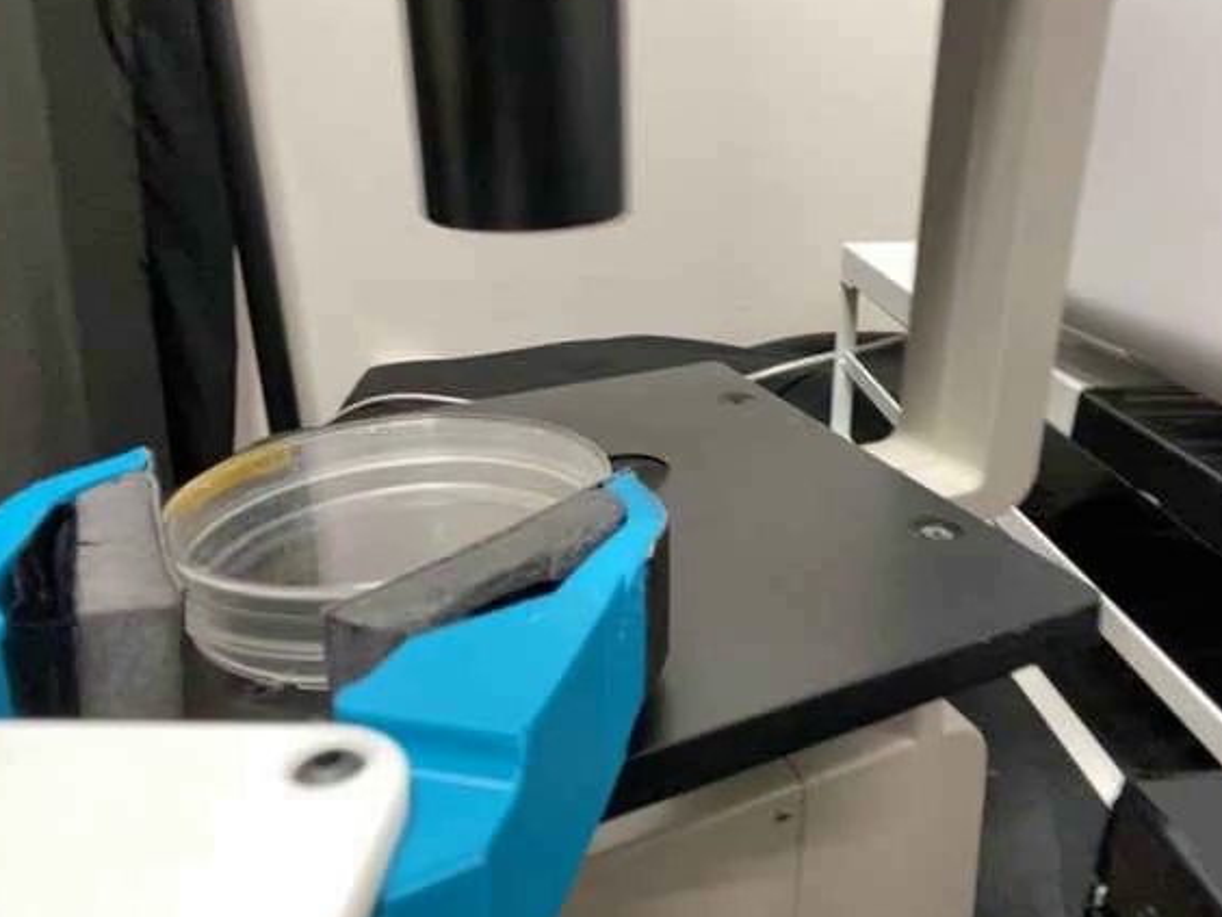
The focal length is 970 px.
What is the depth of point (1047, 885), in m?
0.366
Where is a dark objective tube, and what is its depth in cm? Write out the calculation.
Pixel: (514, 70)
Endpoints: (412, 66), (620, 63)
Span in the image = √((620 − 412)² + (66 − 63)²) = 208 px
Actual span ≈ 4.0 cm
Depth = focal length × actual span ÷ span in the image = 970 × 4.0 ÷ 208 = 18.7 cm
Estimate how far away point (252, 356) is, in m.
0.936
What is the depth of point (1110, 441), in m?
0.394
